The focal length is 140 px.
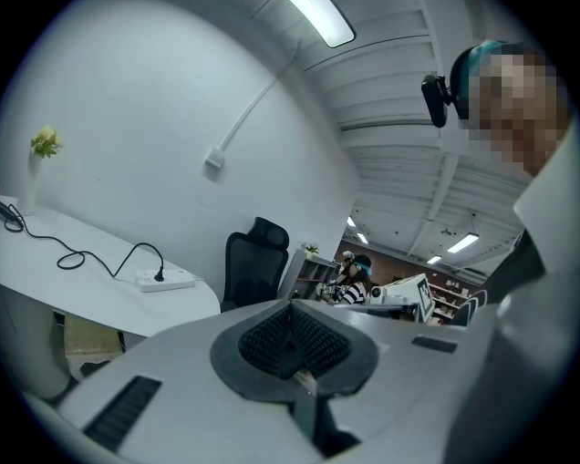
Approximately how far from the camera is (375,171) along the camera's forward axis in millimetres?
1934

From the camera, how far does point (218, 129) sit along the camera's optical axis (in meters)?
0.65

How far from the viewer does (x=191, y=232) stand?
2.314 feet

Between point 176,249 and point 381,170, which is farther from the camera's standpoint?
point 381,170

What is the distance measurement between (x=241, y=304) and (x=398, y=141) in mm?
2047

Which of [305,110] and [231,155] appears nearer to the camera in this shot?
[231,155]

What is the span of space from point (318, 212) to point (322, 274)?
83.8cm

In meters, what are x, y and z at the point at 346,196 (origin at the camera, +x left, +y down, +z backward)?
(-0.837, -0.532, -1.936)

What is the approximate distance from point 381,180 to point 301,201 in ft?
5.80

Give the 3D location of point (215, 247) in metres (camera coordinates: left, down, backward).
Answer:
(0.482, 0.101, -0.829)

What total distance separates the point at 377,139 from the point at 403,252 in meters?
4.71

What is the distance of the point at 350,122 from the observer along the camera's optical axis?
132.2 centimetres

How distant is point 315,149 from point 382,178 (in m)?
1.50

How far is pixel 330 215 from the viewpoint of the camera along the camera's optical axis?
1733 mm

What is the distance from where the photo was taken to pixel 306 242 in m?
1.51

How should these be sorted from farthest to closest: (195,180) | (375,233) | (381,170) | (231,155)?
(375,233)
(381,170)
(231,155)
(195,180)

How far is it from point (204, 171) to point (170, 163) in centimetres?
19.5

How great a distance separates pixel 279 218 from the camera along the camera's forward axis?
1154mm

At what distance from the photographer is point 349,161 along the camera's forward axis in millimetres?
1812

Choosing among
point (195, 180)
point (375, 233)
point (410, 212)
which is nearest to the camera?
point (195, 180)

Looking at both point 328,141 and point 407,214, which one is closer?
point 328,141

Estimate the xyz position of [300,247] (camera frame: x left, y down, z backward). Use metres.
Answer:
(-0.111, 0.165, -1.446)

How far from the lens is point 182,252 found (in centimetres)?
68.7
